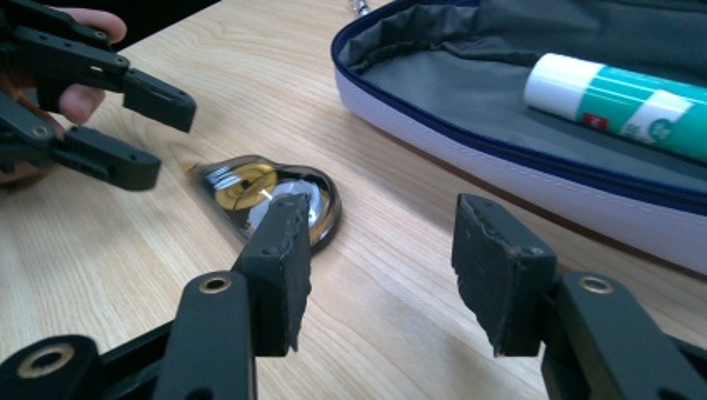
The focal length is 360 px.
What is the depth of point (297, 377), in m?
0.124
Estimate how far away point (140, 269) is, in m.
0.170
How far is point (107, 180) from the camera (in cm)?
17.4
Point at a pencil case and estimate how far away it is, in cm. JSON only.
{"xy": [436, 59], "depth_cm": 22.6}
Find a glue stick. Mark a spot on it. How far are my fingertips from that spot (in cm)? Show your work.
Where the fingertips would meet: pixel (381, 220), depth: about 11.2 cm
Glue stick: pixel (644, 107), depth: about 14.2 cm
Forward = object depth - fingertip depth = 14.2 - 11.2 = 3.0 cm
Right of the fingertips: about 10.6 cm
Down from the fingertips: about -4.3 cm
Distance = sqrt(forward^2 + right^2 + down^2) = sqrt(3.0^2 + 10.6^2 + (-4.3)^2) = 11.8 cm
